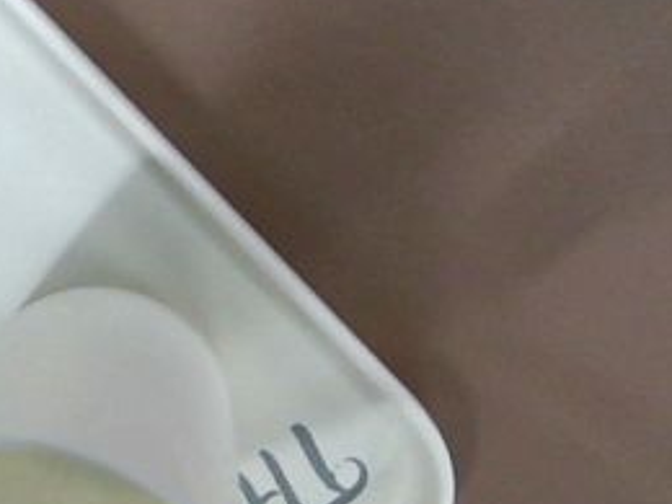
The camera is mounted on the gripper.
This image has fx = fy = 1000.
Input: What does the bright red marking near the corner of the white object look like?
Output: The marking is dark grey, not red.
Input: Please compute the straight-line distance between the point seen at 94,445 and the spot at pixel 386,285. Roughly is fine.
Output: about 10 cm
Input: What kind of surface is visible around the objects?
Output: It is a plain, brownish surface with soft shadows on it.
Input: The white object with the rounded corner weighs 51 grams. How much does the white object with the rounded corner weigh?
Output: 51 grams
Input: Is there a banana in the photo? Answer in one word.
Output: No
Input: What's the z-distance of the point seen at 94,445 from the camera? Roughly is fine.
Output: about 15 cm
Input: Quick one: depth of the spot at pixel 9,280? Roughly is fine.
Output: about 22 cm
